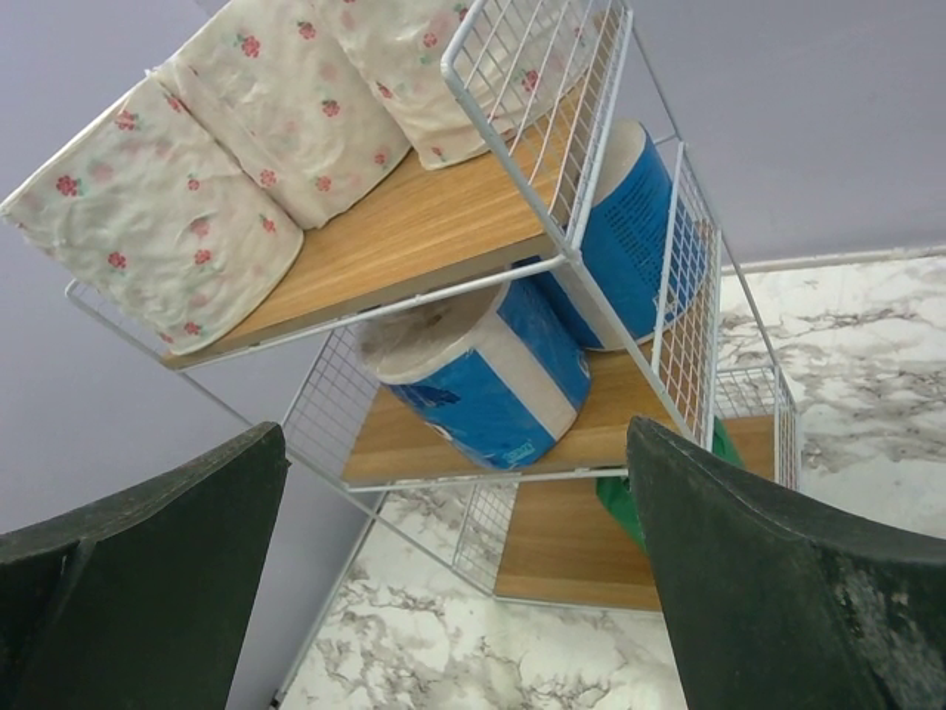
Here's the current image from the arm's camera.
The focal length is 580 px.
Taken left-right from the claw, the white roll at pixel (268, 80) is located 9.5 centimeters to the left.
The gripper's remaining advance to be level with the white roll at pixel (268, 80) is 20.7 centimeters.
